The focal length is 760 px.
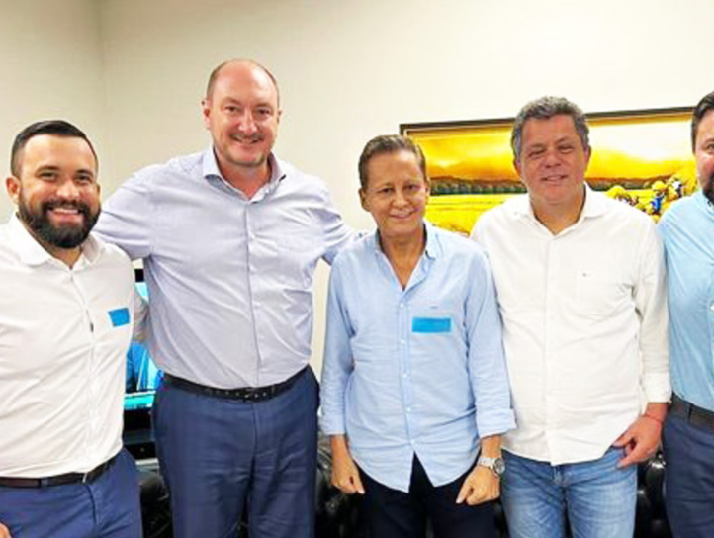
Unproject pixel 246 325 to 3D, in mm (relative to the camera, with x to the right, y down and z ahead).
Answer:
(-294, 154, 2062)

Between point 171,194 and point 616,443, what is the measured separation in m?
1.34

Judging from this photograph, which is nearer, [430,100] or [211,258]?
[211,258]

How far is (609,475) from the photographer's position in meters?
1.87

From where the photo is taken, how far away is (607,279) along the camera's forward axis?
1859mm

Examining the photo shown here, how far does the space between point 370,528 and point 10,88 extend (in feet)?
9.36

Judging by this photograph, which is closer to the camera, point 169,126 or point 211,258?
point 211,258

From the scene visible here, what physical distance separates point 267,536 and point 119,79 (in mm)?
3030

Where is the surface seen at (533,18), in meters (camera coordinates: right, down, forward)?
(0.80, -1.13, 3.43)

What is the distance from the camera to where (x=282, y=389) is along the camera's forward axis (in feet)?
6.89

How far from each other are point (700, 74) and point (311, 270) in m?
2.02

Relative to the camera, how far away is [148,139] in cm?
430

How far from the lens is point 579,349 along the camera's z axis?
186cm

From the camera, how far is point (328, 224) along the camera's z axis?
7.59 ft

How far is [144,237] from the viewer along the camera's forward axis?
210cm

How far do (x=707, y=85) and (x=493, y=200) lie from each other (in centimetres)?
104

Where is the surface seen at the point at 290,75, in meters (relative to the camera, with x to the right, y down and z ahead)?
(-0.33, -0.97, 3.92)

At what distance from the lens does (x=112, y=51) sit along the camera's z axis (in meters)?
4.32

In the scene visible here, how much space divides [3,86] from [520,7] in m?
2.44

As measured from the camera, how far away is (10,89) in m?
3.77

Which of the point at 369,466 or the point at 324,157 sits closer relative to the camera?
the point at 369,466
